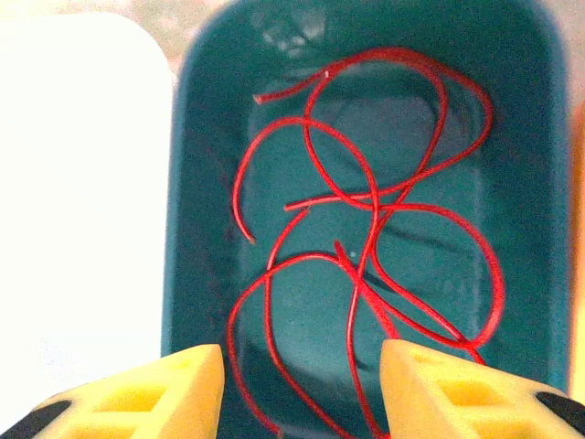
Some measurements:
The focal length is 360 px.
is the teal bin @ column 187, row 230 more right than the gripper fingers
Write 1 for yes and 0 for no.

0

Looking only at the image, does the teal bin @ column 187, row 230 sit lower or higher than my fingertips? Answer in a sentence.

The teal bin @ column 187, row 230 is higher in the image.

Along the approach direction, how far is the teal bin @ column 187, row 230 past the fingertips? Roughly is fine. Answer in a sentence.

The teal bin @ column 187, row 230 lies ahead of the gripper tips, along the gripper axis, by 3 in.

